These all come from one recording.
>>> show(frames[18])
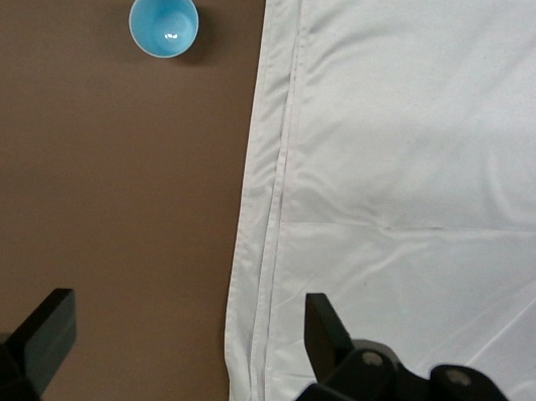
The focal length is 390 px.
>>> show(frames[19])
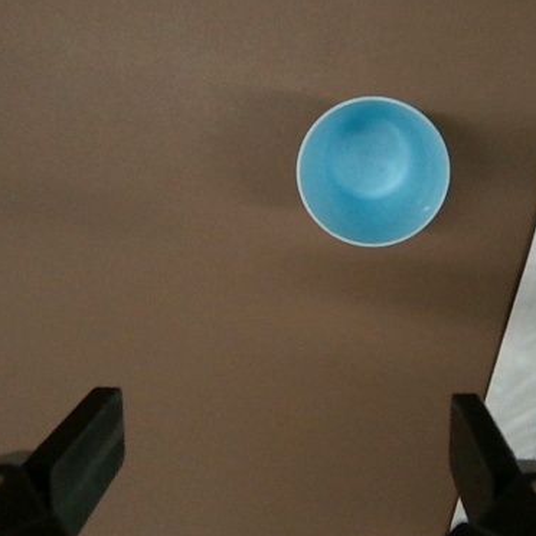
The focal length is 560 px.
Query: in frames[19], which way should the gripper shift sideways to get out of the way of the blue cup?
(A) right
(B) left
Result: B
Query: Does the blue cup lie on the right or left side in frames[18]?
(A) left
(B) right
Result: A
